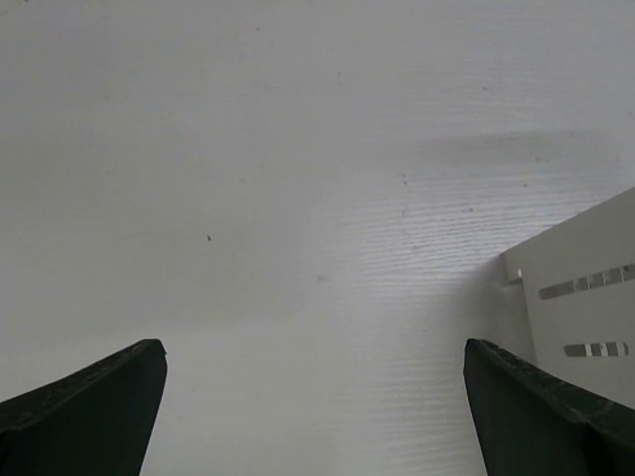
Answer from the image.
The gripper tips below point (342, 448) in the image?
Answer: No.
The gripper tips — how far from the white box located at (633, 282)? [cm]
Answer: Estimated at 13.3 centimetres.
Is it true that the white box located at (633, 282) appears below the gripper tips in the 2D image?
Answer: No.
